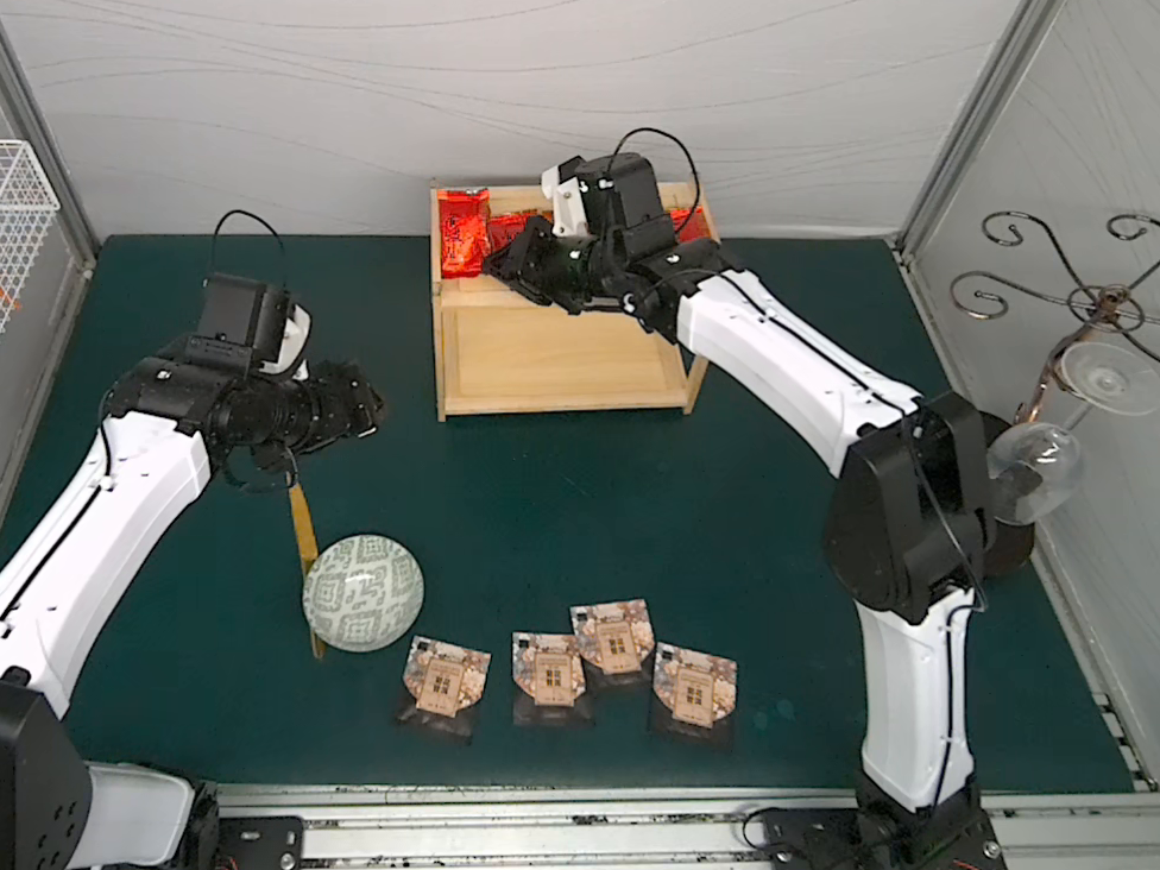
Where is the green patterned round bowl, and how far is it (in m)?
(364, 591), 0.902 m
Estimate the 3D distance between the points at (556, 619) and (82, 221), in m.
0.835
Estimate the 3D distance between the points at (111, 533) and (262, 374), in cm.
20.4
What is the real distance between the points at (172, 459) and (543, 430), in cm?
58.3
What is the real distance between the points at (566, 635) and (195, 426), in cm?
49.7
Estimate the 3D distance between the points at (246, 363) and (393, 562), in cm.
35.8
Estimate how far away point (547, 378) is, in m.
1.073
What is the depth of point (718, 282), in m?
0.672
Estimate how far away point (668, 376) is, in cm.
106.8
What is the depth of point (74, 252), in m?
1.239
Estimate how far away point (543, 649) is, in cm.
86.9
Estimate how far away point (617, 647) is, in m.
0.870
